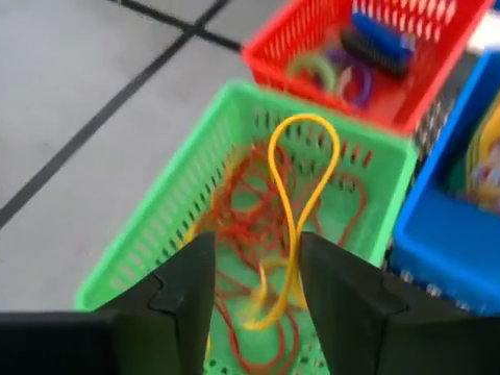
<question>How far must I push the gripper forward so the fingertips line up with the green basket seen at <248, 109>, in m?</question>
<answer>approx. 0.117 metres</answer>
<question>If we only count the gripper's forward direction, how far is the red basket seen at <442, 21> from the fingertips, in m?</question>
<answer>approx. 0.193 metres</answer>
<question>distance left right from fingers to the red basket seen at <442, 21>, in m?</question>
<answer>0.155 metres right</answer>
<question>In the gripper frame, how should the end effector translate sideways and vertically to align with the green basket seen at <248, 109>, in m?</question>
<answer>0.002 metres right, 0.031 metres up</answer>
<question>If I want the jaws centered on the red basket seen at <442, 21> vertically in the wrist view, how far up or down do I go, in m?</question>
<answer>0.091 metres up</answer>
